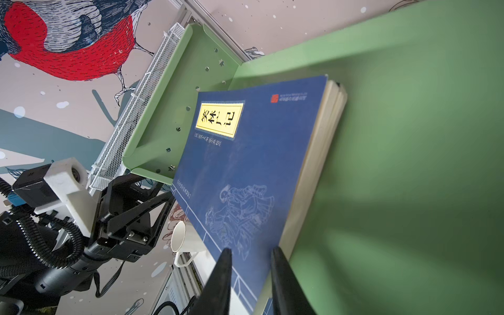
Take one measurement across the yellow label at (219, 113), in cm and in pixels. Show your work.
True span ≈ 3.0 cm
Edges: (215, 132), (222, 103)
Span in pixels = √((222 - 215)² + (132 - 103)²) = 30 px
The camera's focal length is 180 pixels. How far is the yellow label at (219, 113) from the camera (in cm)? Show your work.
Depth = focal length × true span / span in pixels = 180 × 3.0 / 30 = 18.0 cm
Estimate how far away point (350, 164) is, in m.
0.11
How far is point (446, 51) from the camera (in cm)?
9.2
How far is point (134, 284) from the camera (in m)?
0.65
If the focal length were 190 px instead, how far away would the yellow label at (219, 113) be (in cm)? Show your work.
Depth = focal length × true span / span in pixels = 190 × 3.0 / 30 = 19.0 cm
